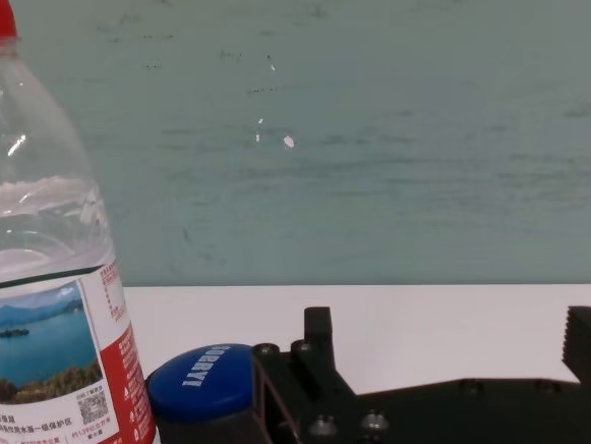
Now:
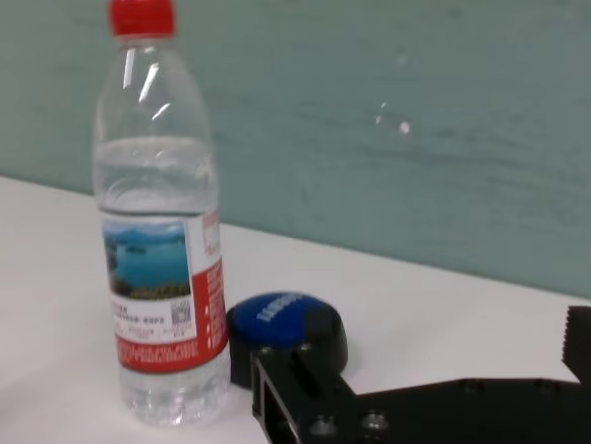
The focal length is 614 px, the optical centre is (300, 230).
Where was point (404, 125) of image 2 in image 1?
[288, 139]
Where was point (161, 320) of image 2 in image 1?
[67, 421]
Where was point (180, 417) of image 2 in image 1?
out of view
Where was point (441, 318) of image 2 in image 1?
[378, 335]
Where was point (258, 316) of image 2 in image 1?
[185, 383]
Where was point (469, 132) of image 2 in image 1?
[357, 134]
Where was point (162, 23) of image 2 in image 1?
out of view
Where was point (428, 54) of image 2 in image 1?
[299, 59]
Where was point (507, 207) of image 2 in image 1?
[410, 204]
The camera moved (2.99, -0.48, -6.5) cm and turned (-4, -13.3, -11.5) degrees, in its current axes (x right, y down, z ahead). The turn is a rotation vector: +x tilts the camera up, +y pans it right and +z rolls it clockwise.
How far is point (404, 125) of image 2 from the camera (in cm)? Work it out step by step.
Match in image 1: (288, 139)
Lens distortion: small
Without the rotation = (288, 139) rotated by (4, 13.3, 11.5) degrees = (456, 106)
Shift in x = 456 - 404 = 52 px
Pixels from centre = 456 - 300 = 156 px
Depth = (focal length * move right - pixels from centre * move ahead) / shift = (614 * 2.99 - 156 * (-6.5)) / 52 = (1835.86 - (-1014)) / 52 = 2849.86 / 52 = 54.8 cm
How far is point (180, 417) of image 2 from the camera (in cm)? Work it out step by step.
Match in image 1: out of view, so can't triangulate
Depth by eye ≈ 34.6 cm
